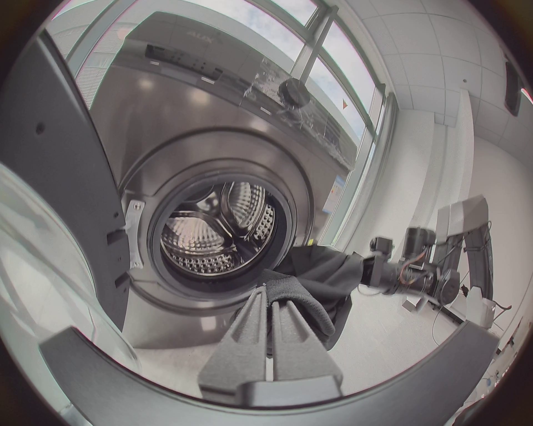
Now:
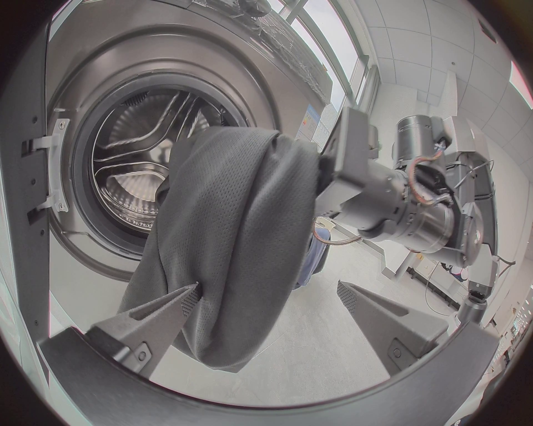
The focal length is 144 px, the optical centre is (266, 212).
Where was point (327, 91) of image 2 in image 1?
[352, 159]
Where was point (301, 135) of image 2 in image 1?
[329, 201]
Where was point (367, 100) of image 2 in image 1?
[387, 131]
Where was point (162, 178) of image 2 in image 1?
[206, 224]
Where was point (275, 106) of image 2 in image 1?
[310, 185]
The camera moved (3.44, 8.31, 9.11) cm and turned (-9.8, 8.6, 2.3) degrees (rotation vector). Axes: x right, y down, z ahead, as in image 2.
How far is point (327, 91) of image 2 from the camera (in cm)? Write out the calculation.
In image 1: (352, 159)
Lens distortion: too large to triangulate
Depth by eye ≈ 29.4 cm
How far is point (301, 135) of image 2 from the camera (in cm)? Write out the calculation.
In image 1: (329, 201)
Lens distortion: too large to triangulate
Depth by eye ≈ 32.6 cm
